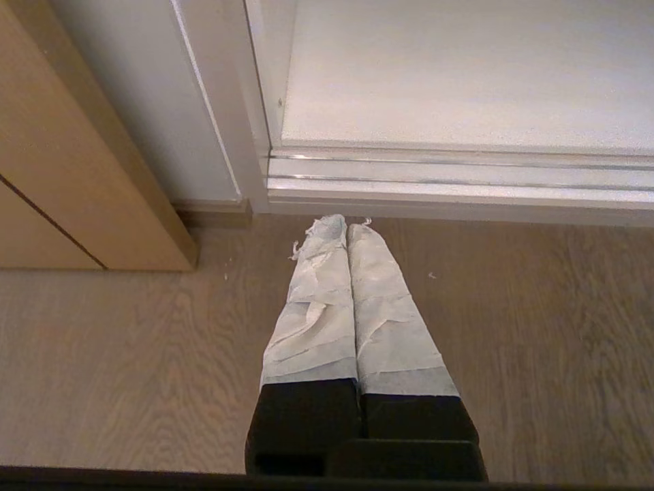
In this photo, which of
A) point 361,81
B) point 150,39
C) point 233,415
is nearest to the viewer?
point 150,39

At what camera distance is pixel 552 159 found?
2.497 ft

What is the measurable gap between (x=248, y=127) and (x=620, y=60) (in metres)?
0.72

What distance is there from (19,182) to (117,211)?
0.11 meters

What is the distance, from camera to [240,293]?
70.0 centimetres

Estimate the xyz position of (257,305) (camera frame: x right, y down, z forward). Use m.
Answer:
(-0.110, 0.093, 0.692)

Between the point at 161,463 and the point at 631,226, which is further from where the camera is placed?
the point at 631,226

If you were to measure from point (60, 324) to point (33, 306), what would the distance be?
6.0 centimetres

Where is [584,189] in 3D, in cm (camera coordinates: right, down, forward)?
(41.4, -8.9, 74.3)

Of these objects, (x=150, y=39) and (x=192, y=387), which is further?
(x=192, y=387)

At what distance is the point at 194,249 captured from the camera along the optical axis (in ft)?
2.28

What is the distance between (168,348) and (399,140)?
503mm

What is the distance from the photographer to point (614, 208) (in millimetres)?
750

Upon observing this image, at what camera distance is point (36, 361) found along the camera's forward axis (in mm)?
626

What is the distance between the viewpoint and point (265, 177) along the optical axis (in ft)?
2.33

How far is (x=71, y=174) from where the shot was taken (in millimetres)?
463

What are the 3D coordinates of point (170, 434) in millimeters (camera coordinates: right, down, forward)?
(-214, 257, 590)

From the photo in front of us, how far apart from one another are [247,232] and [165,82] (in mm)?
311

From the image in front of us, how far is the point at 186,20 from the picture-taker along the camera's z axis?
1.415ft

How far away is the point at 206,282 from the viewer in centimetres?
70.5

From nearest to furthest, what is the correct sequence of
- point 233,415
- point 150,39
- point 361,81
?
1. point 150,39
2. point 233,415
3. point 361,81

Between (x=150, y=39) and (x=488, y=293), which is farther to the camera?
(x=488, y=293)

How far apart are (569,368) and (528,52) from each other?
57.1 centimetres
